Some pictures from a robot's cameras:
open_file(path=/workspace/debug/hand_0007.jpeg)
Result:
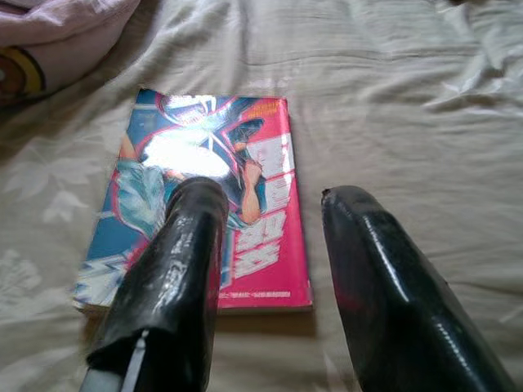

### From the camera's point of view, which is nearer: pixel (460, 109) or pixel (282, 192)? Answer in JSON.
{"estimate": "pixel (282, 192)"}

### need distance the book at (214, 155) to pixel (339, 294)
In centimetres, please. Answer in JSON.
{"estimate_cm": 20.6}

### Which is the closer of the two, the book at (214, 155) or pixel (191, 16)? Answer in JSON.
{"estimate": "book at (214, 155)"}

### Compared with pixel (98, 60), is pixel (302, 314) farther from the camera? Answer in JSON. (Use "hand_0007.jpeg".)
{"estimate": false}

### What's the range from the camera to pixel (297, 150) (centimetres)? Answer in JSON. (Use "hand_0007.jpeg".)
{"estimate_cm": 29.7}

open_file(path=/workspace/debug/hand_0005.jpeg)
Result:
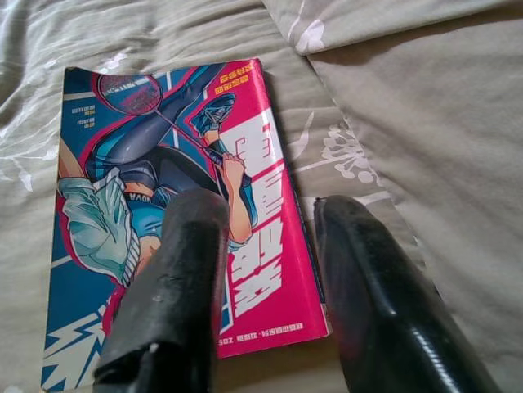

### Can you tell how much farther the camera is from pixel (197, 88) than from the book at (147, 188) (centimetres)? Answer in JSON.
{"estimate_cm": 3.2}

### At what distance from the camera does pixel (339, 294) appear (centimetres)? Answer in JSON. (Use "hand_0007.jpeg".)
{"estimate_cm": 9.0}

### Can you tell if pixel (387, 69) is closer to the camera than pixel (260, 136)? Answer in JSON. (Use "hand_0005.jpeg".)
{"estimate": true}

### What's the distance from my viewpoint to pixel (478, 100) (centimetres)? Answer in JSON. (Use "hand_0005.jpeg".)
{"estimate_cm": 13.8}

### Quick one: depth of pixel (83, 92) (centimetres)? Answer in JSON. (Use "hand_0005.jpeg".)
{"estimate_cm": 23.6}

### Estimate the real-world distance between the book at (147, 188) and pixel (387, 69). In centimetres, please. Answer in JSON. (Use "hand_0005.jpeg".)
{"estimate_cm": 16.0}

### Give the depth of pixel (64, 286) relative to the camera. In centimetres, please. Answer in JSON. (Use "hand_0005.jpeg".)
{"estimate_cm": 18.5}

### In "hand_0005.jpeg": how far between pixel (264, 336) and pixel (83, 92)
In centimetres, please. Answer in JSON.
{"estimate_cm": 20.8}

